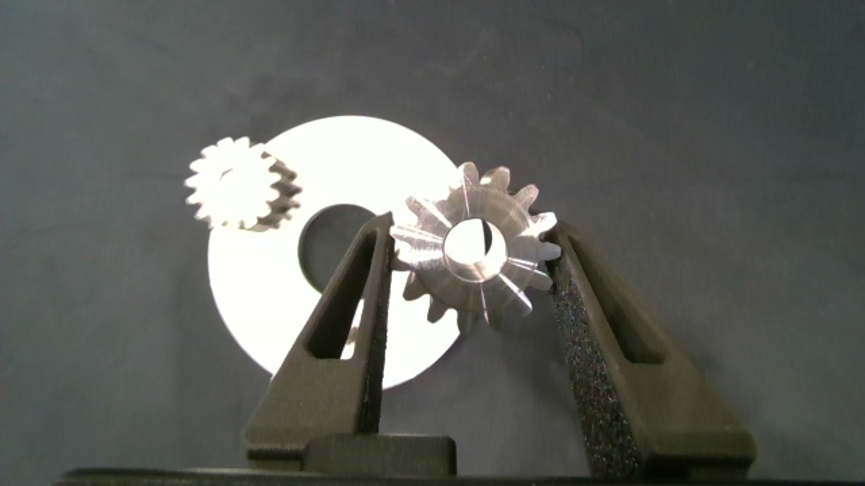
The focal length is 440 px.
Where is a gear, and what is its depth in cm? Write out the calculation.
Location: (476, 285)
Endpoints: (404, 296), (531, 216)
Size in pixels = √((531 - 404)² + (296 - 216)²) = 150 px
Physical size ≈ 3.6 cm
Distance from the camera = focal length · physical size / size in pixels = 440 · 3.6 / 150 = 10.6 cm
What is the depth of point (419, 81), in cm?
23.3
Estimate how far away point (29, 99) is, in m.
0.240
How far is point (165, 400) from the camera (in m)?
0.230
